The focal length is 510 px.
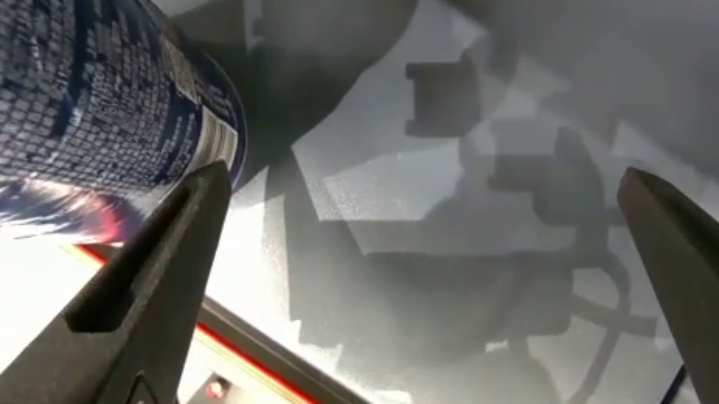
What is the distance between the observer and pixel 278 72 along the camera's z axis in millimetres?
191

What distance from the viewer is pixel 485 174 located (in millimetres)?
186

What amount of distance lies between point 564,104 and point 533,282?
68 millimetres

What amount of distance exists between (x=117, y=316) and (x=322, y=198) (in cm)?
10.4

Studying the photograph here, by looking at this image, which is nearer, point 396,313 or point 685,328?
point 685,328

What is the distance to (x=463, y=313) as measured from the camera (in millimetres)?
181

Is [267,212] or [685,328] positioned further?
[267,212]

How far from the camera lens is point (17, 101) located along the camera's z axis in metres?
0.07

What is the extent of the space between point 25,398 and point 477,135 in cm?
15.5

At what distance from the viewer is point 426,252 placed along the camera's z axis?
0.601 feet

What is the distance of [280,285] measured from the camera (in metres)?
0.18

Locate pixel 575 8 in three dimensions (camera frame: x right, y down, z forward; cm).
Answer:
(8.4, -7.5, 19.4)

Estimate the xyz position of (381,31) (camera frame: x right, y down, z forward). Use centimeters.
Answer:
(0.8, -6.4, 19.3)

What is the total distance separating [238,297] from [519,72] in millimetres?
132

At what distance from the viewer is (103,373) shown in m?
0.07

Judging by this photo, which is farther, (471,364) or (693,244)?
(471,364)

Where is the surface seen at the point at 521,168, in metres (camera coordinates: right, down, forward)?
(0.060, -0.012, 0.187)

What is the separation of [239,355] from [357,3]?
13.4cm

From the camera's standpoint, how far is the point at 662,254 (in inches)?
4.05

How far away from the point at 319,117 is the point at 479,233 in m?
0.07

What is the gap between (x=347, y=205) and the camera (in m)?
0.18
